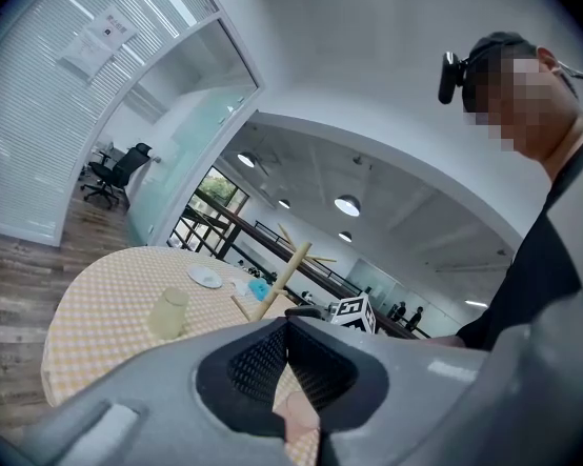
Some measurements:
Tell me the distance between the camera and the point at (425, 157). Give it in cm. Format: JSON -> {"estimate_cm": 99.6}
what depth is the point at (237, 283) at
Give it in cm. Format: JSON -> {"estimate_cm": 70.4}
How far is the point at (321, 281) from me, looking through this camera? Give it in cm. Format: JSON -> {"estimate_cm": 108.3}
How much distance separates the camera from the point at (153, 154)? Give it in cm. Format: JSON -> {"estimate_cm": 181.1}
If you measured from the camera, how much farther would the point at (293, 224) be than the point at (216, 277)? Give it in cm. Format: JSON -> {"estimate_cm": 669.9}
